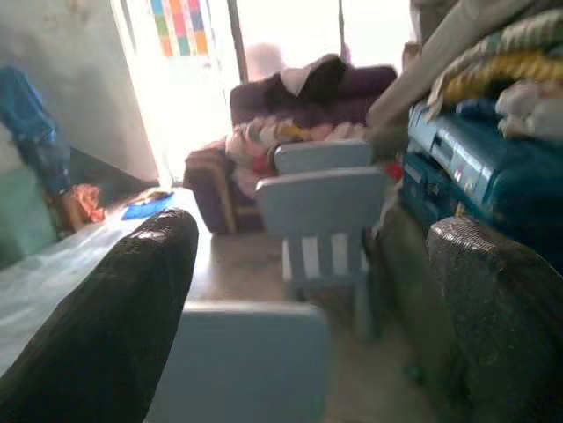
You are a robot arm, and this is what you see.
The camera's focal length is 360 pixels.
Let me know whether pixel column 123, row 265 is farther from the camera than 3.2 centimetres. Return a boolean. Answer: True
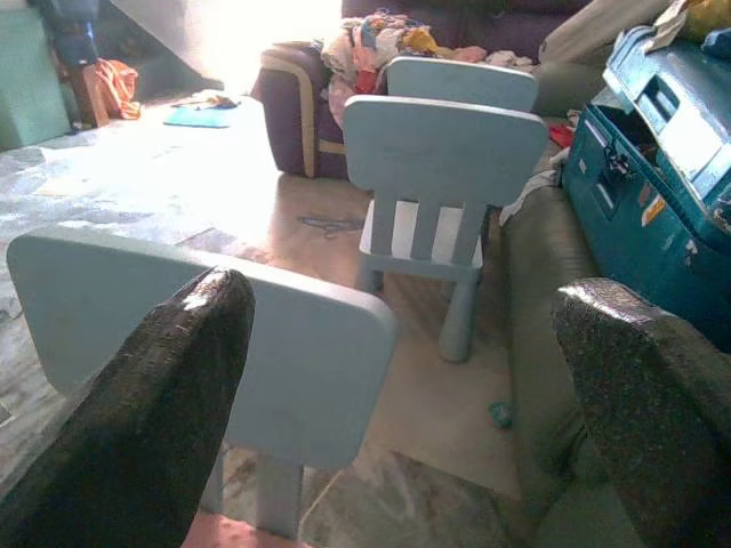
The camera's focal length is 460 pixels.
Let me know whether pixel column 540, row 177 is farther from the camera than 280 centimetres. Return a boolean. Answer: False
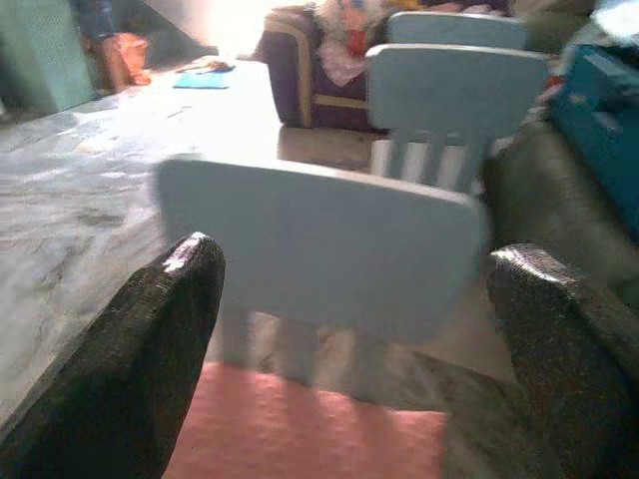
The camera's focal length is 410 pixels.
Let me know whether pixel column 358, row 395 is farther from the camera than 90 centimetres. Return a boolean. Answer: False
